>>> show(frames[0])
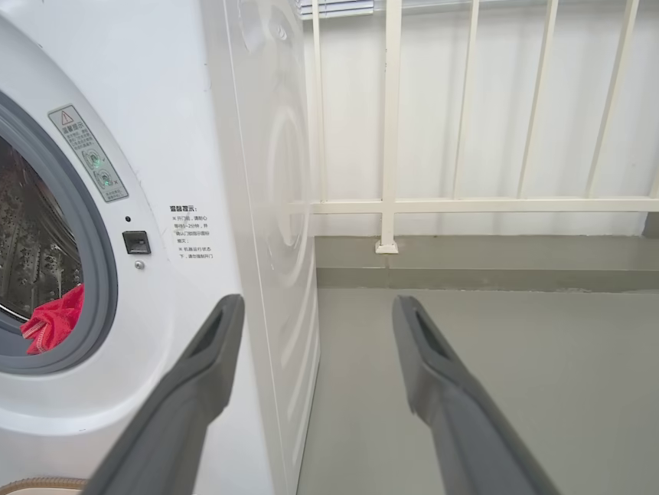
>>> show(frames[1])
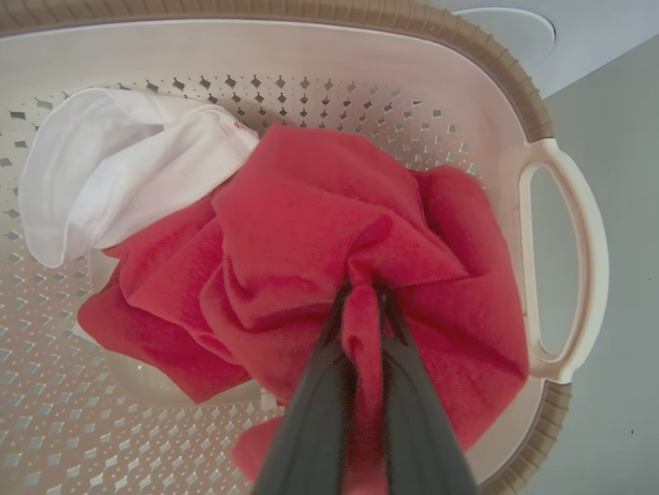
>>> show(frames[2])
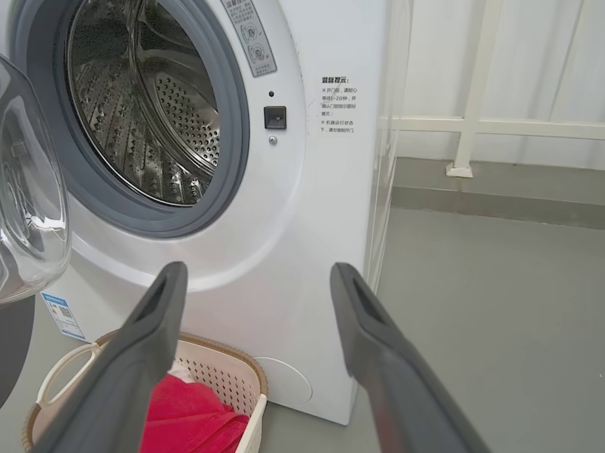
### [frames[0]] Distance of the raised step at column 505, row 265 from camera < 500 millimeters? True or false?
false

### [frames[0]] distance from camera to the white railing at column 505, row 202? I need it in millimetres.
Estimated at 1218 millimeters.

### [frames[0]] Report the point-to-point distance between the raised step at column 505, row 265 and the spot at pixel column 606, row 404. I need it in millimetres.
About 490 millimeters.

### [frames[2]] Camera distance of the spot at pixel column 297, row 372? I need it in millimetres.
I'd estimate 512 millimeters.

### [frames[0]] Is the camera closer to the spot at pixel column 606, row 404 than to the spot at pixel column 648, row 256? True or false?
true

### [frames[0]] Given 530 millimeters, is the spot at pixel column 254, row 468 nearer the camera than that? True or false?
true

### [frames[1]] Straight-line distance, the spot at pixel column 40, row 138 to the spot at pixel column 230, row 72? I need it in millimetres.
approx 107 millimeters

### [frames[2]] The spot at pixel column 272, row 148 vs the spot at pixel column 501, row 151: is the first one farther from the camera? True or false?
false

